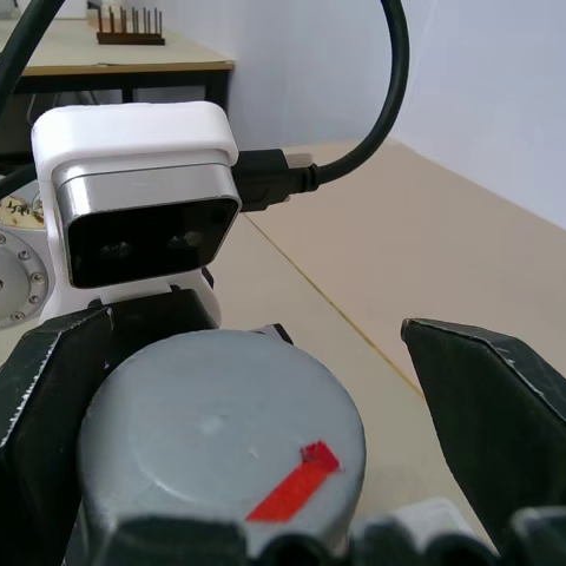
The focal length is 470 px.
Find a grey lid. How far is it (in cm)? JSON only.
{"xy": [197, 427], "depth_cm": 7.7}
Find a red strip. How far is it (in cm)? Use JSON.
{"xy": [288, 498], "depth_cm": 6.8}
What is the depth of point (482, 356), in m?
0.074
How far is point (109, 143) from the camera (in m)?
0.102
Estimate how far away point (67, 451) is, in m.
0.070
